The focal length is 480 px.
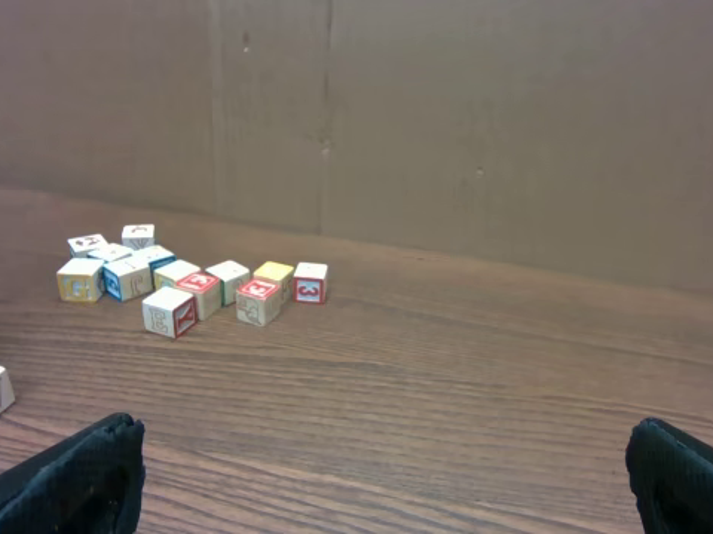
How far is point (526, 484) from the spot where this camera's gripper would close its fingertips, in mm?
254

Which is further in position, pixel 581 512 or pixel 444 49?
pixel 444 49

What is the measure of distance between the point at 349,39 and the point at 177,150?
0.886ft

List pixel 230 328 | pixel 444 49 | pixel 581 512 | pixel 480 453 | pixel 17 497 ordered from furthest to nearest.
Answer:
1. pixel 444 49
2. pixel 230 328
3. pixel 480 453
4. pixel 581 512
5. pixel 17 497

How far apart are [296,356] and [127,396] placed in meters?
0.13

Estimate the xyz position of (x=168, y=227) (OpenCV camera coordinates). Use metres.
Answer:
(-0.236, -0.050, 0.632)

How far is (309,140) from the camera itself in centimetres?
60.0

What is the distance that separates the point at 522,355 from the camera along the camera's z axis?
0.43m

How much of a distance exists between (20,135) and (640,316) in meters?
0.83

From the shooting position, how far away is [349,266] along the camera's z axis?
570mm

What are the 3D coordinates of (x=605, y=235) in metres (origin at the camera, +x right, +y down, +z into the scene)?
(0.308, -0.040, 0.570)

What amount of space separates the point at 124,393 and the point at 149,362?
0.118 ft

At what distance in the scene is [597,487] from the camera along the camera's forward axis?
301 millimetres

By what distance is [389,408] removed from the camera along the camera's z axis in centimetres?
35.9

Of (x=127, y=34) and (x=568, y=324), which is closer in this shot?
(x=568, y=324)

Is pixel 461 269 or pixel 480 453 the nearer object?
pixel 480 453

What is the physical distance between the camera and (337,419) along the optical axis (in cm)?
34.7

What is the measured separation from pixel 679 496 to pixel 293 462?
26.7 centimetres

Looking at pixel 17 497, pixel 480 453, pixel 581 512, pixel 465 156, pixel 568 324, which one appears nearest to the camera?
pixel 17 497

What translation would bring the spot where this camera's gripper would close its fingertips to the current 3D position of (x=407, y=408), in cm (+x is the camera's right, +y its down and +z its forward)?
(3.1, 7.2, 26.5)

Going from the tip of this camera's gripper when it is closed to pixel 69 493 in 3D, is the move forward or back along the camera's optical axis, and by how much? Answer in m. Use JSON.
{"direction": "back", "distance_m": 0.022}

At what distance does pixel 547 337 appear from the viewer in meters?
0.46

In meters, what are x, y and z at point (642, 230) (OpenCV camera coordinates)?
(0.350, -0.044, 0.558)

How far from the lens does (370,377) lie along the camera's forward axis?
39.0 centimetres

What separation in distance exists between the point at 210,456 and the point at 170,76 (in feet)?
1.57

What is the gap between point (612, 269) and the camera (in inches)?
23.10

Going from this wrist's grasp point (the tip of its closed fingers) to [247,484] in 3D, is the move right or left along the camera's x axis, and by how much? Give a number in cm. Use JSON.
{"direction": "left", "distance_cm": 7.3}
